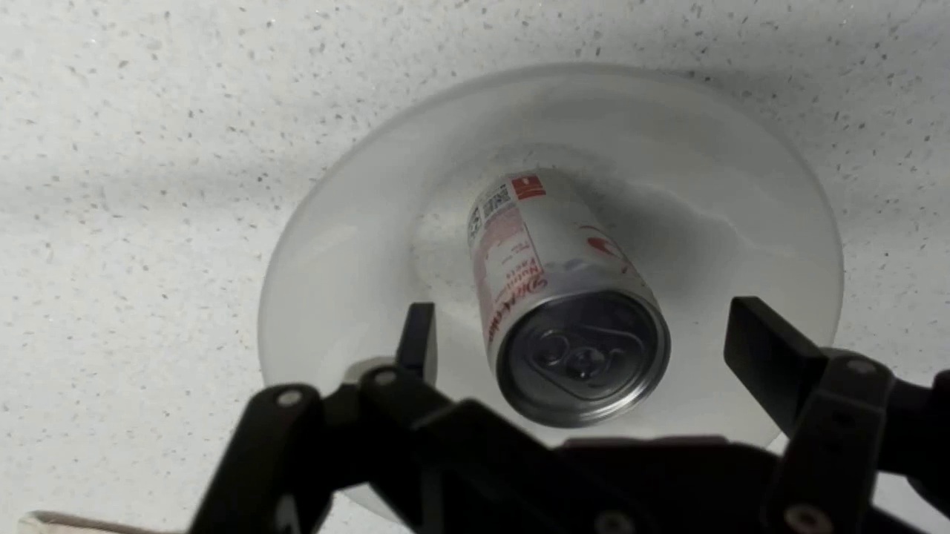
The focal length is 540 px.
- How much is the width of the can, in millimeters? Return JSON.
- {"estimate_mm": 51}
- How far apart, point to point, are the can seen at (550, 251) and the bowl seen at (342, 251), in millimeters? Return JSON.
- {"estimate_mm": 75}
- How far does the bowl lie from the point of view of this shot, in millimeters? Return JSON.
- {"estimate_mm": 196}
